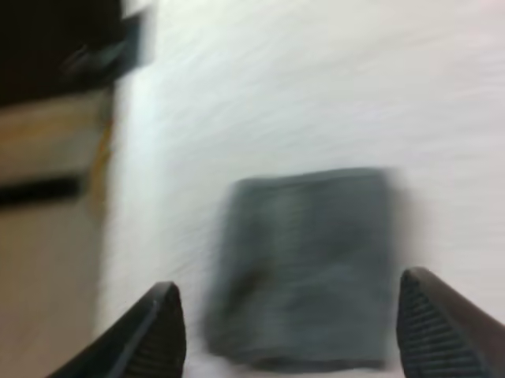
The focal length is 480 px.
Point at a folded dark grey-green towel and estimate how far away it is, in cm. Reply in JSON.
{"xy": [308, 252], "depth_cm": 38.0}
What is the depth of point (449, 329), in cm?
8.1
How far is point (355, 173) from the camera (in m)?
0.394
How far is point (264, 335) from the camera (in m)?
0.375
